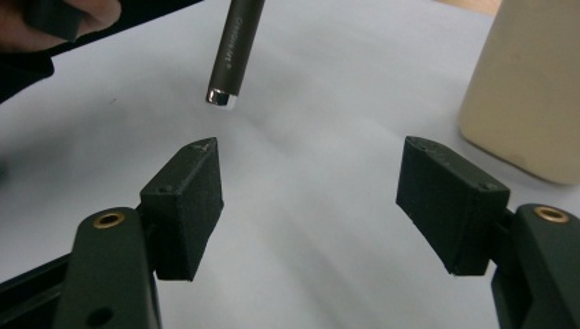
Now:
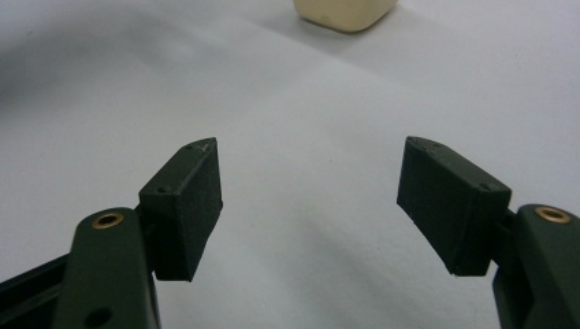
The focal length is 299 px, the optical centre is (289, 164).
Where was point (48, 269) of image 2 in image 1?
on the gripper
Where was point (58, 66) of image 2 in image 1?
[140, 158]
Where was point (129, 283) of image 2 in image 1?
on the gripper
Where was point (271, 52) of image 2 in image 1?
hidden
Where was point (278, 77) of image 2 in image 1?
hidden
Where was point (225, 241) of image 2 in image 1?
out of view
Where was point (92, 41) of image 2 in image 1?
[181, 124]
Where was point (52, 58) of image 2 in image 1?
[134, 142]
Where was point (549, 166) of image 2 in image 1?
out of view
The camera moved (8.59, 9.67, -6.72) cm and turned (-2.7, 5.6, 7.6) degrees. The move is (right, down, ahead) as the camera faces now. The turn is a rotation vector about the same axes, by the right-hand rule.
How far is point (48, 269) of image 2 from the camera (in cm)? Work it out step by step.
In image 1: it moves with the camera, so can't triangulate
Estimated depth ~ 6.2 cm
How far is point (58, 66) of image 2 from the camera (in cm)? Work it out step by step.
In image 1: (140, 158)
Lens distortion: small
Corrected for the turn = (140, 158) rotated by (2.7, -5.6, -7.6) degrees = (101, 166)
Disparity in y = 166 - 66 = 100 px
Pixels from centre = 166 - 164 = 2 px
Depth = (focal length * move down - pixels from centre * move ahead) / disparity = (299 * 9.67 - 2 * (-6.72)) / 100 = (2891.33 - (-13.44)) / 100 = 2904.77 / 100 = 29.0 cm
